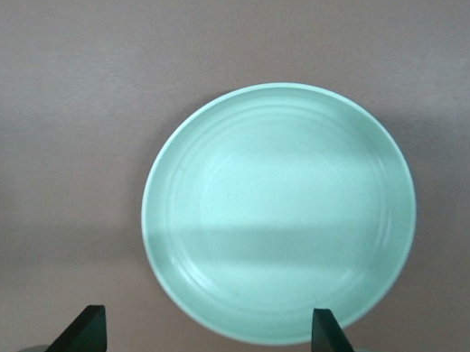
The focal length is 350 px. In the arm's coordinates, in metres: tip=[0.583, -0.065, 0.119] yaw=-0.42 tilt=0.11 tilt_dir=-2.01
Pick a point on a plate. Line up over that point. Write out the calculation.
Plate: at (279, 197)
Going straight down, the gripper lands at: (219, 243)
Offset right in the image ~ 0.049 m
Offset up in the image ~ 0.037 m
Image right, in the arm's axes = (cos(yaw), sin(yaw)) = (cos(-0.42), sin(-0.42)) = (0.913, -0.408)
Image up, in the arm's axes = (-sin(yaw), cos(yaw)) = (0.408, 0.913)
Move = offset right * image right + offset up * image up = 0.049 * (0.913, -0.408) + 0.037 * (0.408, 0.913) = (0.060, 0.014) m
Target = tip + move = (0.583, -0.065) + (0.060, 0.014) = (0.643, -0.051) m
Length of the move = sqrt(0.060**2 + 0.014**2) = 0.062 m
Already lined up (within 0.02 m)? 0.062 >= 0.02, so no
